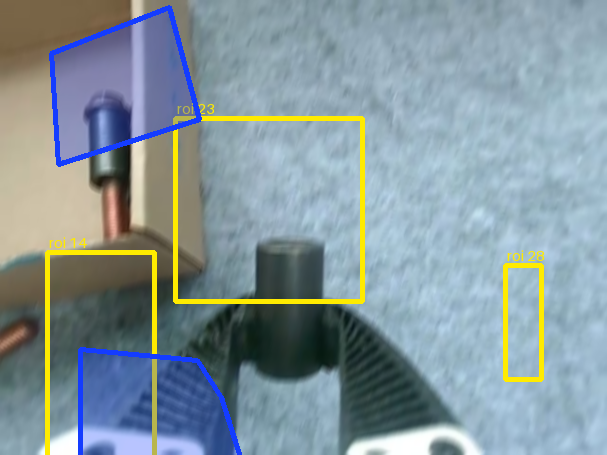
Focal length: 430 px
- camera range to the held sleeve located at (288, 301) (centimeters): 11
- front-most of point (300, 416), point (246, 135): point (300, 416)
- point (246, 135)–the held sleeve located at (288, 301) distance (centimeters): 11
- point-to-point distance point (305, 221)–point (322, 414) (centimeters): 7
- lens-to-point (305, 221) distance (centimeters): 18
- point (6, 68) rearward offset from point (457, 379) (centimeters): 9
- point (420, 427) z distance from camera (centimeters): 8
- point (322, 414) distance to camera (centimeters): 15
